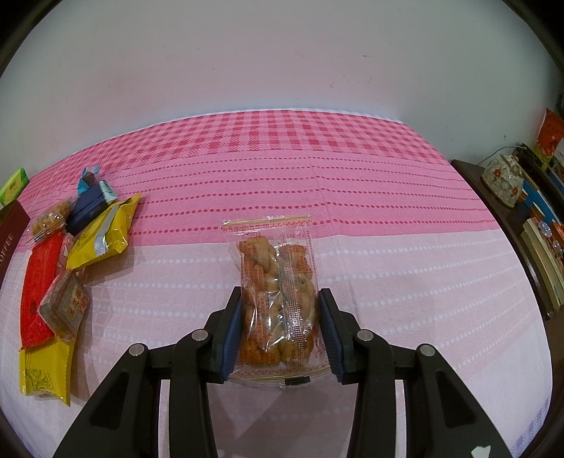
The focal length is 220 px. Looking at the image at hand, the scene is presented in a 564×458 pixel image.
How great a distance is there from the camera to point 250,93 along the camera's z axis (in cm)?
32.5

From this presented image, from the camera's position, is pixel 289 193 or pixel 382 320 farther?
pixel 289 193

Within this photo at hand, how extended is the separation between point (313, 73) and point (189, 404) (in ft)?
1.435

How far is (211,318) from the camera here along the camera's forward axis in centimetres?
8.6

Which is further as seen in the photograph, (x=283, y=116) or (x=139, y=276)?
(x=283, y=116)

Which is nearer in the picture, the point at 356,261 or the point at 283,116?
the point at 356,261

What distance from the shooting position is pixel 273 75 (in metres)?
0.304

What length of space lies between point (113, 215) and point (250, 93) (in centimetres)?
31.6

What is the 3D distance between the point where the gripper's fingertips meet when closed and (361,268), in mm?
59

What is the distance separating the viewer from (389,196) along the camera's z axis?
0.195 meters

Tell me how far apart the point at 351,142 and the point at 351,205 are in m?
0.136

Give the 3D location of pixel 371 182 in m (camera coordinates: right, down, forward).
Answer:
(0.094, -0.059, 0.208)

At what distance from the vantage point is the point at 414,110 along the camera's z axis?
0.345m

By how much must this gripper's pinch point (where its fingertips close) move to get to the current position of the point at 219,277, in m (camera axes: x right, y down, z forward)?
(-0.041, -0.011, 0.008)

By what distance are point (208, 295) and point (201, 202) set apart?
9.0 centimetres

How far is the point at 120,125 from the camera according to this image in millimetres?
316

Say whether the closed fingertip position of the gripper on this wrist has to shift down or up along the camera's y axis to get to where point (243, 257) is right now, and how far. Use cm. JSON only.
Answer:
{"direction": "up", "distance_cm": 2.7}

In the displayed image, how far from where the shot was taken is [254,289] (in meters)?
0.104

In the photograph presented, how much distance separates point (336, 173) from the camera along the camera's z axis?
21.5cm

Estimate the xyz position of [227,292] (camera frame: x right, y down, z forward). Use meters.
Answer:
(-0.033, 0.034, 0.130)

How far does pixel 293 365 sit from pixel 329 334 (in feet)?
0.082

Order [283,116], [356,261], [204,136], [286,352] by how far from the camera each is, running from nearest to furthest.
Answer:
[286,352]
[356,261]
[204,136]
[283,116]

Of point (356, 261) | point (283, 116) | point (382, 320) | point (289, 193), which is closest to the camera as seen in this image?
point (382, 320)

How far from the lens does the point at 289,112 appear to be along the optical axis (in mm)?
340

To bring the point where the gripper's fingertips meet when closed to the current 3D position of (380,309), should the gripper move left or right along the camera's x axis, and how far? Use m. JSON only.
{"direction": "right", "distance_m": 0.063}

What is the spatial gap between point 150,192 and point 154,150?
4.44 inches

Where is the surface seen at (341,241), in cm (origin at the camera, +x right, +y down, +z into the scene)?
(4.5, 0.2, 15.8)
